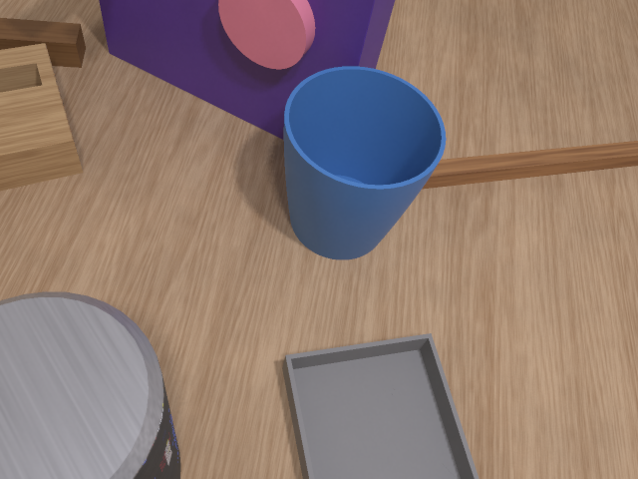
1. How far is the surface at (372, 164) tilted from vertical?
9°
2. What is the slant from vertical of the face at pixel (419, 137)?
6°
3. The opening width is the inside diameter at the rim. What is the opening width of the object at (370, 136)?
3 inches
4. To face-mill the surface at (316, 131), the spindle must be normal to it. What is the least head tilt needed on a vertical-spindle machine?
82°
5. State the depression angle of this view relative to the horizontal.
56°
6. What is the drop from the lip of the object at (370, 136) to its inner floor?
3 inches
